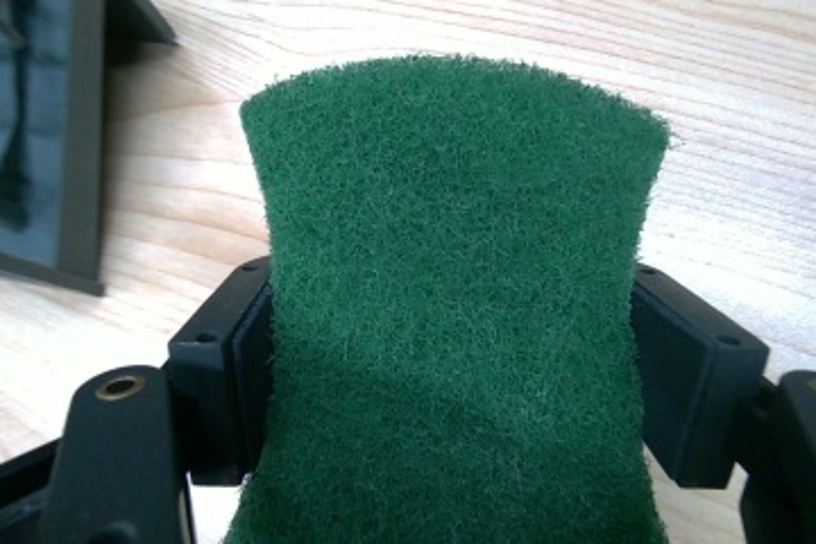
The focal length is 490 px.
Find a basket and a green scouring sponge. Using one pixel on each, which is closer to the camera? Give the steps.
Basket: at (26, 146), depth ~ 13.8 cm
Green scouring sponge: at (456, 261), depth ~ 7.1 cm
Compare the depths: 7.1 < 13.8
Closer to the camera: green scouring sponge
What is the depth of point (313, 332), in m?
0.074
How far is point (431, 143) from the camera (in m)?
0.070
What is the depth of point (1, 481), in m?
0.058
